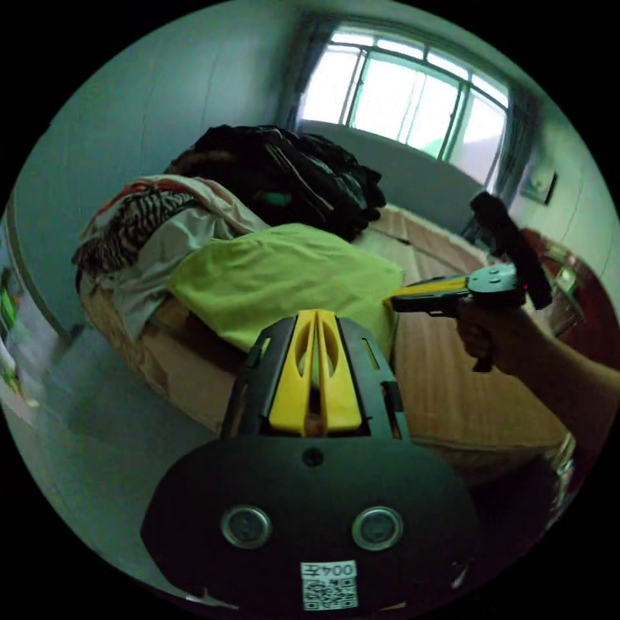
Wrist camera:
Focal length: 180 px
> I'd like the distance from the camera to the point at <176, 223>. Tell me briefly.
The depth is 12.8 in.
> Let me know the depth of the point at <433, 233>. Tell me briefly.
I'd estimate 46.4 in.
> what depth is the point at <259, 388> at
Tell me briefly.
2.8 in or so.
